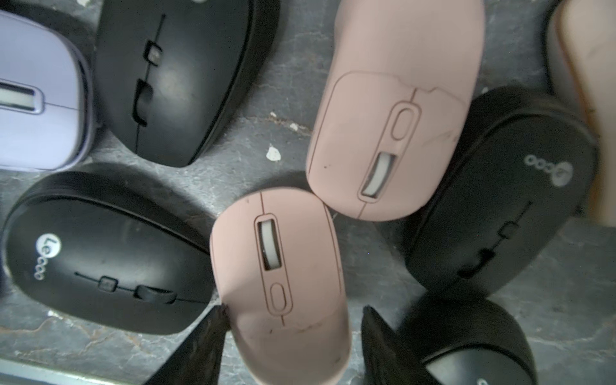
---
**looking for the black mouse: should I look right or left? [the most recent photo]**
left

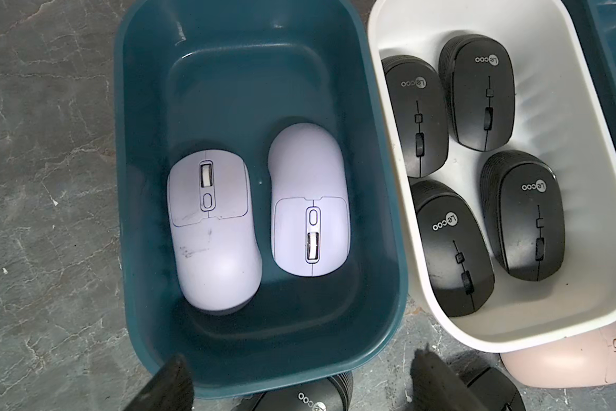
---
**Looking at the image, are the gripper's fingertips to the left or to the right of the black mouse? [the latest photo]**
left

